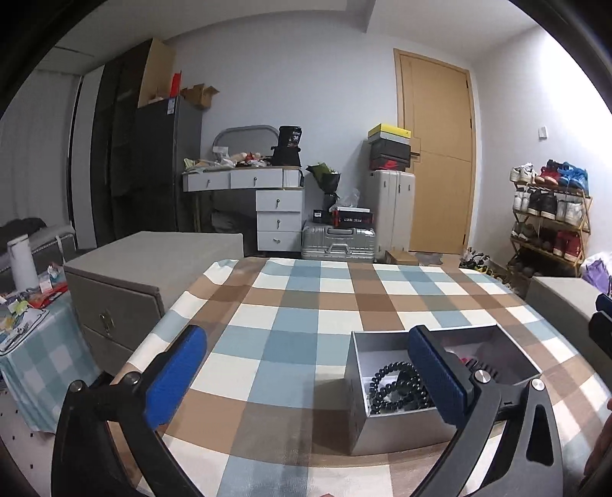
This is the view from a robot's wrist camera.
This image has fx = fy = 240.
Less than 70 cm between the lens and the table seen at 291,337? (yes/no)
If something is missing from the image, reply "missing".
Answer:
yes
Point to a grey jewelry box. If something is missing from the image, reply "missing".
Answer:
386,428
